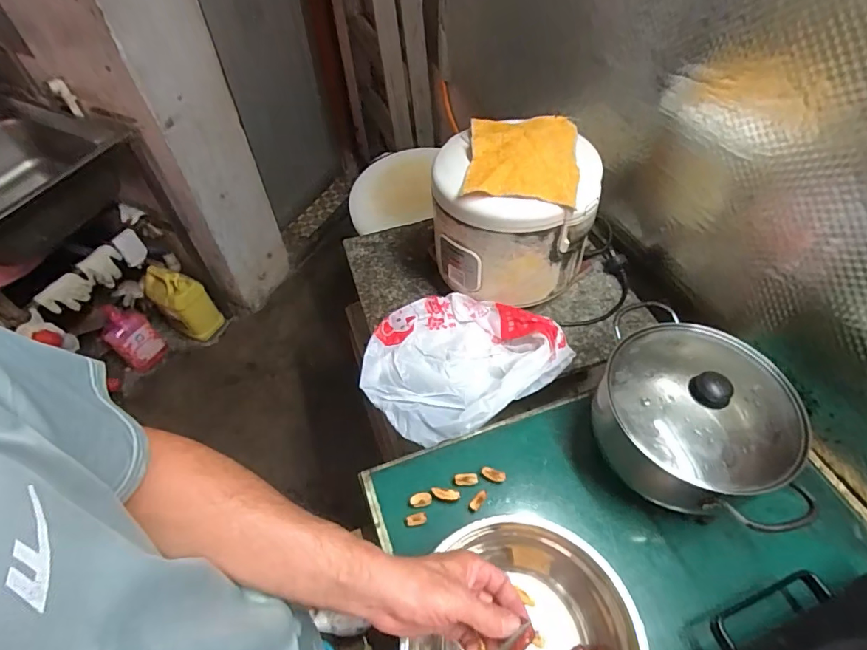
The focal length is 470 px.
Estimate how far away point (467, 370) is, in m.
0.695
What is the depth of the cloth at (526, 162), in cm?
68.3
